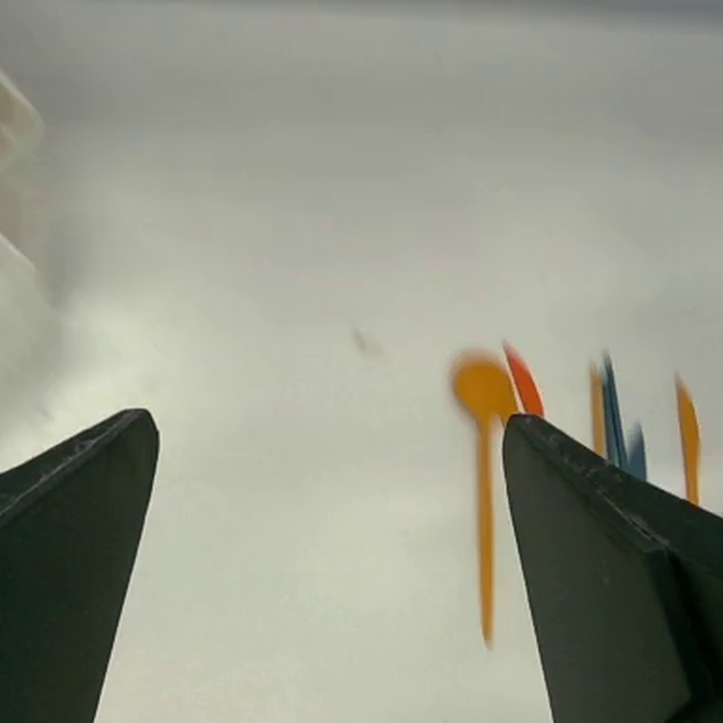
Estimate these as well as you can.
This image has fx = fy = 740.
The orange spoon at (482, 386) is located 0.353 m from the end effector's fingertips.
